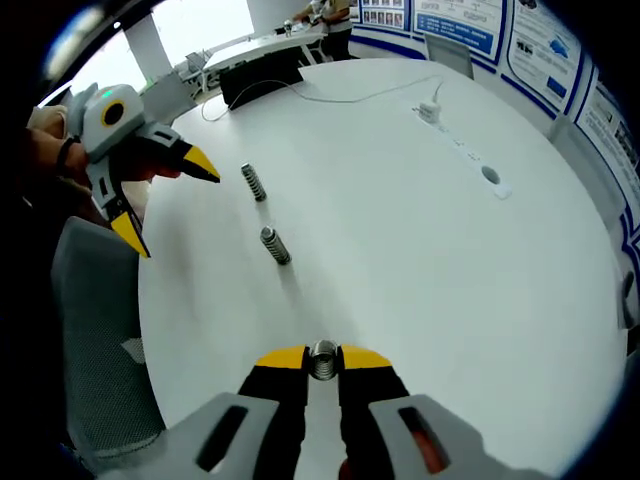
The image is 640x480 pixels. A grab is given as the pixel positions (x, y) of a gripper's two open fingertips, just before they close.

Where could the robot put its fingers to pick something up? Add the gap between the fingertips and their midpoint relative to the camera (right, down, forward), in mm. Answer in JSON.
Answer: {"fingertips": [[249, 194], [259, 175]], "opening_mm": 32, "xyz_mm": [-86, -77, 241]}

